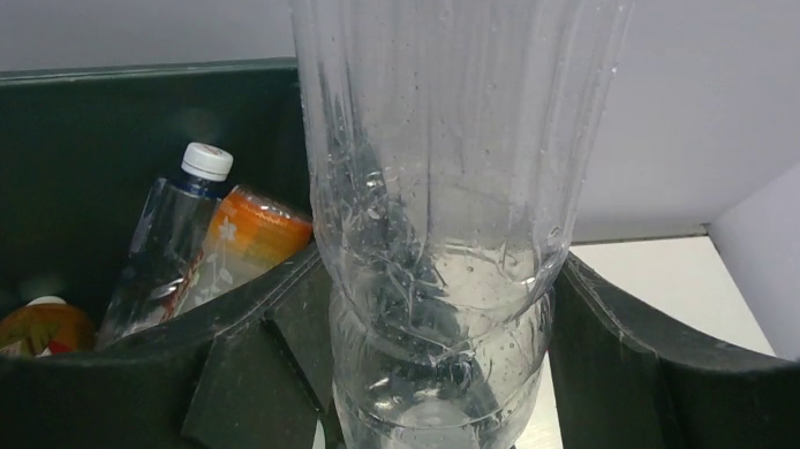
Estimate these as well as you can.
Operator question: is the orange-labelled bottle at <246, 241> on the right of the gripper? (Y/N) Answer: N
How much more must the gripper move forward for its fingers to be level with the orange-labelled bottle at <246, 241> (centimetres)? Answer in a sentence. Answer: The axial distance from the jaws to the orange-labelled bottle at <246, 241> is 9.9 centimetres.
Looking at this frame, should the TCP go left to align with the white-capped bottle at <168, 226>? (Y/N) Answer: Y
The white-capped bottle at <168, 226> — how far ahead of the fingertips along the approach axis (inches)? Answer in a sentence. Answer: In the pointing direction, the distance still to close between the jaws and the white-capped bottle at <168, 226> is 4.7 inches.
